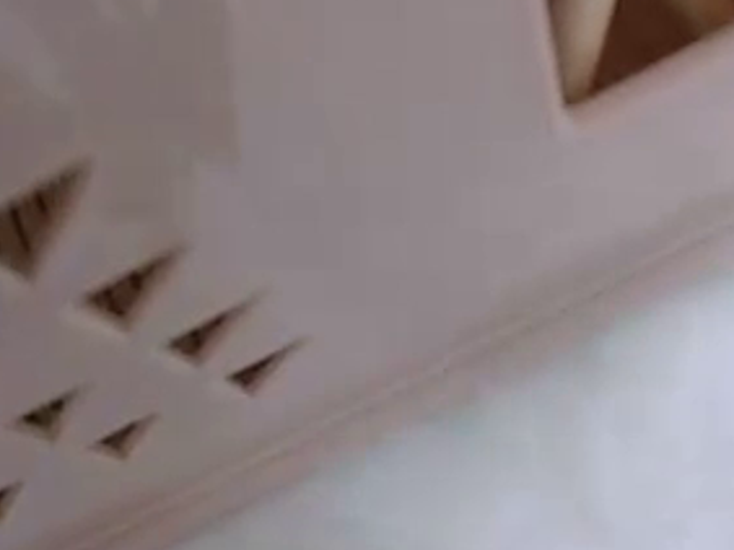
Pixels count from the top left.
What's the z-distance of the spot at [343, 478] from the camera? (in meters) Approx. 0.159 meters
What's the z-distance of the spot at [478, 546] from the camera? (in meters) Approx. 0.154 meters
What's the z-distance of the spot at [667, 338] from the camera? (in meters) Approx. 0.156 meters
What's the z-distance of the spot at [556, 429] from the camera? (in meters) Approx. 0.156 meters
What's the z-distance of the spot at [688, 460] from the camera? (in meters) Approx. 0.152 meters
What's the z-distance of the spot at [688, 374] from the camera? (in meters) Approx. 0.154 meters
